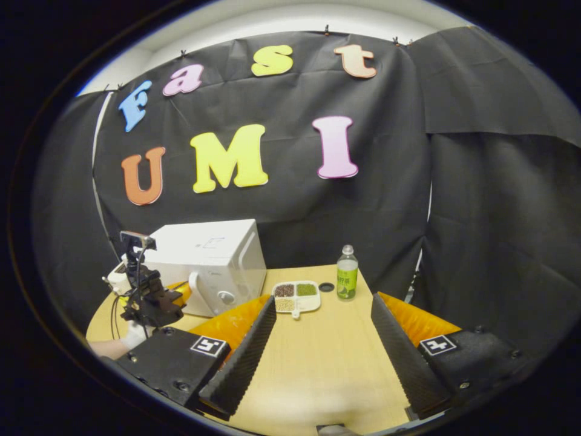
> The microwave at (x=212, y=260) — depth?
16.4 in
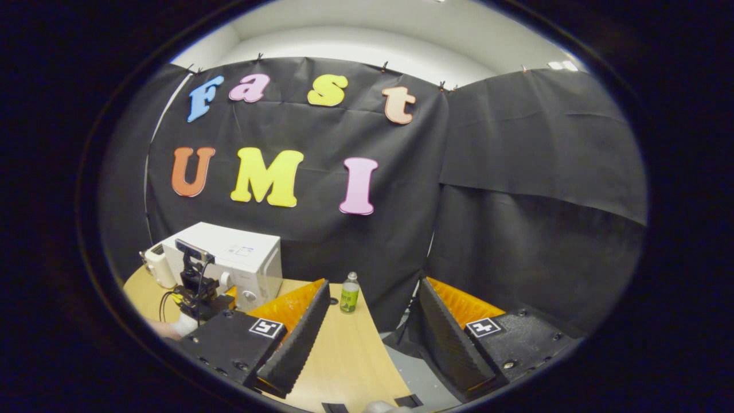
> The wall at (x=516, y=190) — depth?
21.2 in
